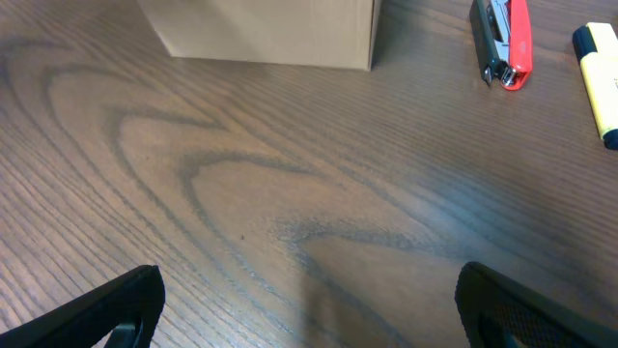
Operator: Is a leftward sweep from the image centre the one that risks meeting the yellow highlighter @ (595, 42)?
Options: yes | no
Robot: no
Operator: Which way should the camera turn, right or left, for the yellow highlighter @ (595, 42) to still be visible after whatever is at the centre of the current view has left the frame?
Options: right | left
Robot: right
